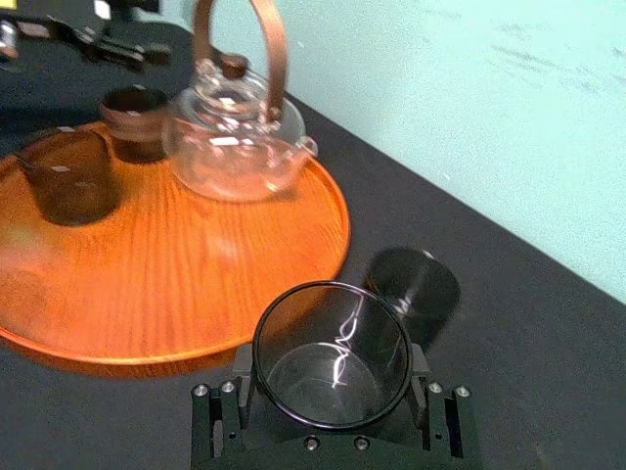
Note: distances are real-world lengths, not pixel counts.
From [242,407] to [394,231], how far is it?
27.9 cm

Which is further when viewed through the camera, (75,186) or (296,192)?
(296,192)

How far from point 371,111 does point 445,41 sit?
0.437 ft

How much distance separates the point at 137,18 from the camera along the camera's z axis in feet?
2.762

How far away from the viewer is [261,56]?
654 millimetres

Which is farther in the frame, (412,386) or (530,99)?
(530,99)

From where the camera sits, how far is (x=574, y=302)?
1.163ft

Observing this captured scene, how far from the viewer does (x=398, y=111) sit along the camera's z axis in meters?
0.487

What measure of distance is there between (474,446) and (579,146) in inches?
12.98

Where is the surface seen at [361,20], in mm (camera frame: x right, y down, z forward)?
(58, -275, 476)

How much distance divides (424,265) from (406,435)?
4.86 inches

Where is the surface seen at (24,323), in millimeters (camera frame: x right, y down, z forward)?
(-198, 56, 260)

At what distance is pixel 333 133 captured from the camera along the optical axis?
1.781 ft

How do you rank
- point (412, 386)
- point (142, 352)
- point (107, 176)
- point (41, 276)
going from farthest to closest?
1. point (107, 176)
2. point (41, 276)
3. point (142, 352)
4. point (412, 386)

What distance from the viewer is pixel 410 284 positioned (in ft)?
1.024

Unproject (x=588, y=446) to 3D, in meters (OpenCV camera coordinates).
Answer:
(0.181, 0.137, 0.253)

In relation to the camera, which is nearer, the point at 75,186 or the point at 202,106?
the point at 75,186

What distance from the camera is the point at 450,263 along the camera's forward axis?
0.370 metres

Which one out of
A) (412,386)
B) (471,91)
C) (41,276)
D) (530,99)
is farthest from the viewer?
(471,91)

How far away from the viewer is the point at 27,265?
0.297 m

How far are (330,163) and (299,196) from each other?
90mm

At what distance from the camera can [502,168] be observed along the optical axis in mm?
417

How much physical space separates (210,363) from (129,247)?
13.8 cm
